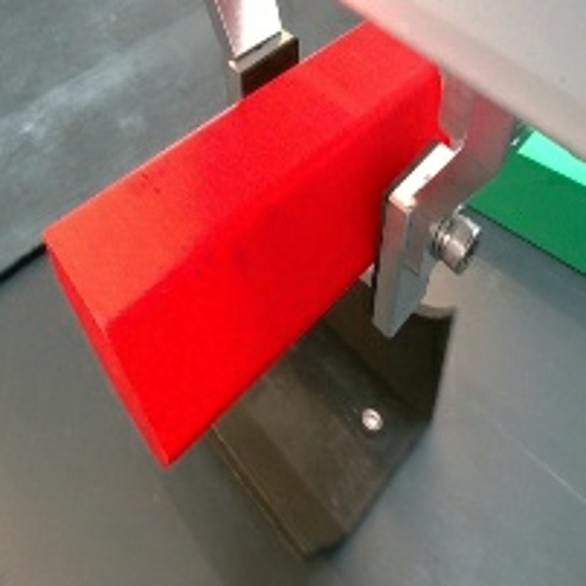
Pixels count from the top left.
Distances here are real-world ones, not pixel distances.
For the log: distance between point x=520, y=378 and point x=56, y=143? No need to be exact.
Just about 374mm.
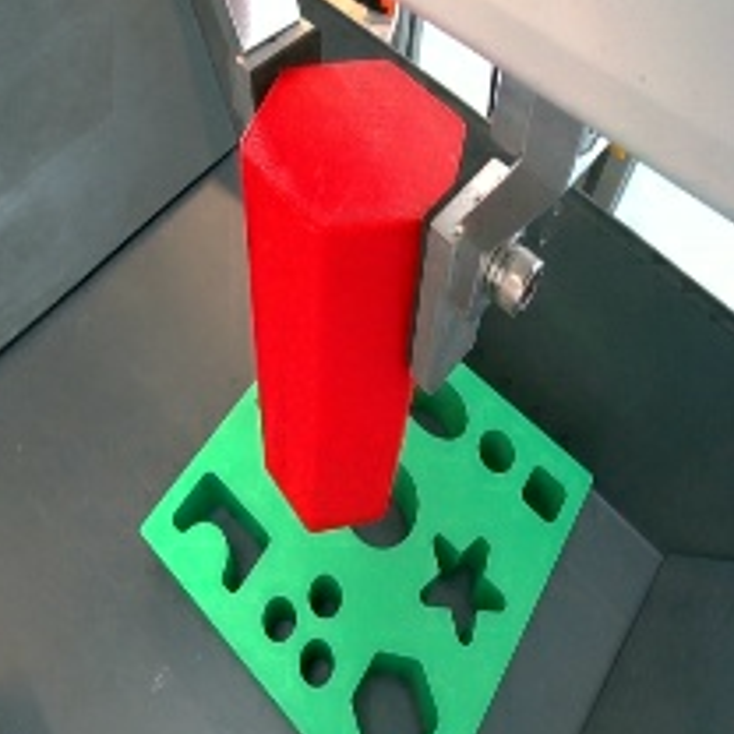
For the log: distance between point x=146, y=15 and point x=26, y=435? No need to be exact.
Just about 322mm.
